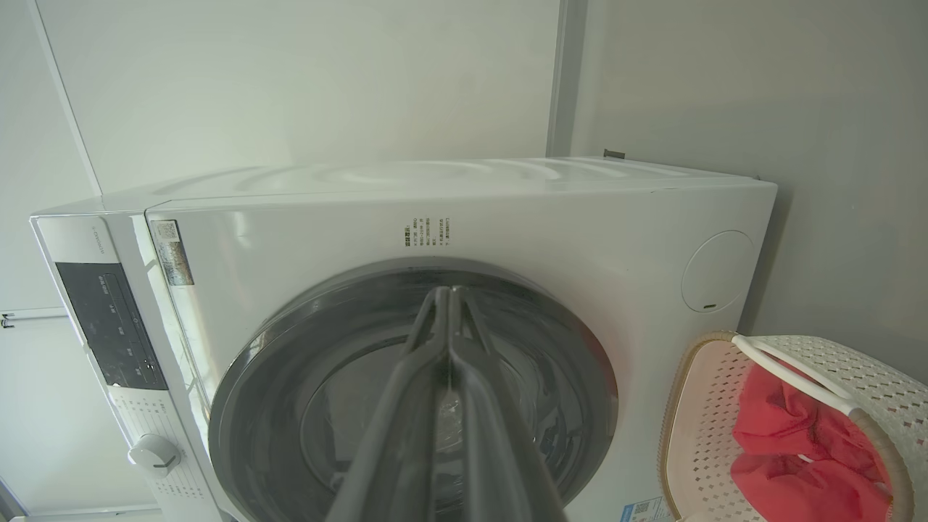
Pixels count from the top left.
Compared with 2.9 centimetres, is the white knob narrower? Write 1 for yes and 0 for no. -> 0
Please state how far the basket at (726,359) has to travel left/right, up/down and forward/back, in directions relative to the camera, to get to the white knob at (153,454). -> left: 71.8 centimetres, then down: 13.7 centimetres, then forward: 4.9 centimetres
